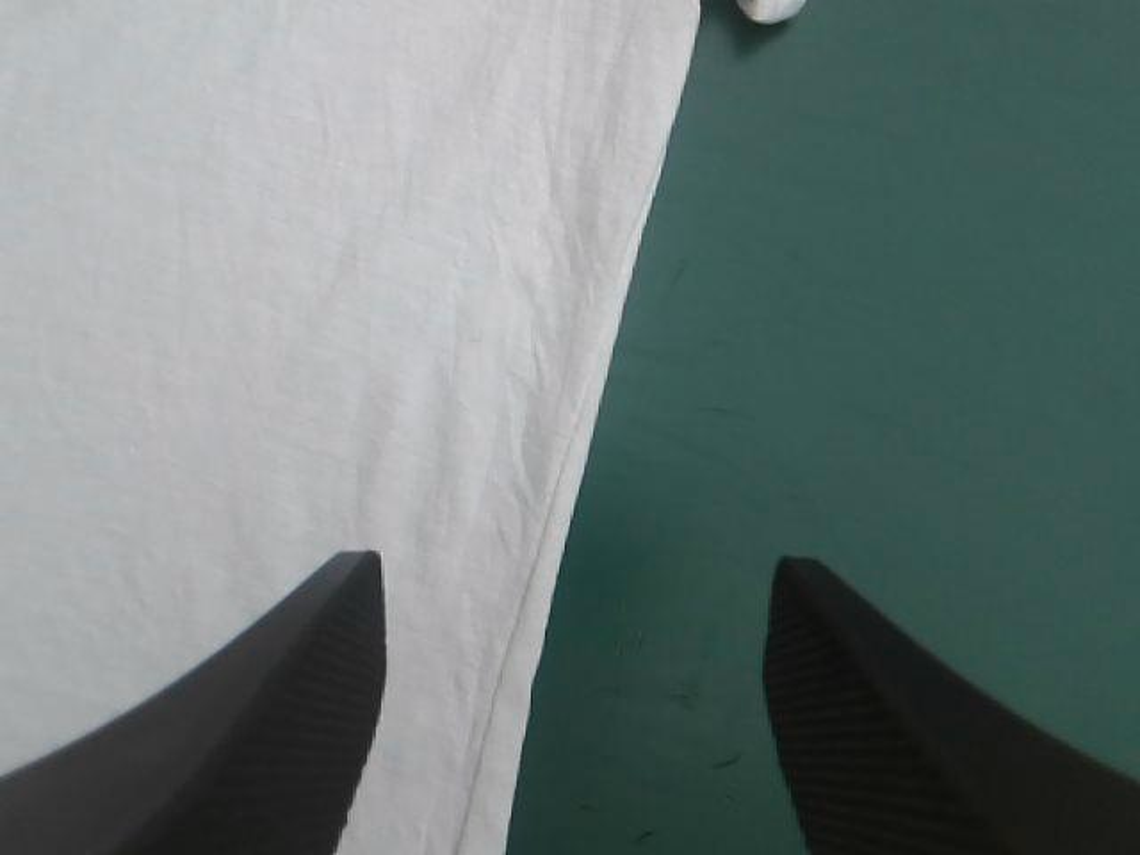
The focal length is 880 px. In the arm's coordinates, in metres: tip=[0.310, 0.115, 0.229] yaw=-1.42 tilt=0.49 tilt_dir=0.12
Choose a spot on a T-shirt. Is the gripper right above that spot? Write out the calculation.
T-shirt: at (323, 321)
Going straight down, the gripper lands at: (560, 550)
Offset right in the picture ≈ -0.074 m
Offset up in the picture ≈ 0.067 m
Picture right, in the arm's axes = (cos(yaw), sin(yaw)) = (cos(-1.42), sin(-1.42)) = (0.150, -0.989)
Picture up, in the arm's axes = (-sin(yaw), cos(yaw)) = (0.989, 0.150)
Move = offset right × picture right + offset up × picture up = -0.074 × (0.150, -0.989) + 0.067 × (0.989, 0.150) = (0.055, 0.083) m
Goal = tip + move = (0.310, 0.115) + (0.055, 0.083) = (0.365, 0.198) m
Length of the move = √(0.055² + 0.083²) = 0.100 m
Lined up (within 0.02 m)? 0.100 ≥ 0.02, so no
